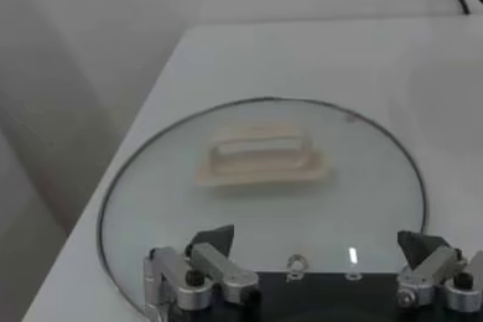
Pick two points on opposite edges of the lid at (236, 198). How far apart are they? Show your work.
Actual size ~ 28.5 cm
Edge pixels: (99, 219), (417, 171)
Apparent size = sqrt((417 - 99)**2 + (219 - 171)**2) = 322 px
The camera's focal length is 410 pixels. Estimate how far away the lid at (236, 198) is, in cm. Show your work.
Depth = focal length * actual size / apparent size = 410 * 28.5 / 322 = 36.3 cm
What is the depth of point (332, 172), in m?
0.378
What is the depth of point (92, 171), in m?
0.867
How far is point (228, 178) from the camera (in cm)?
33.7
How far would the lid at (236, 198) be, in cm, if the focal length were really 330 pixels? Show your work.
Depth = focal length * actual size / apparent size = 330 * 28.5 / 322 = 29.2 cm
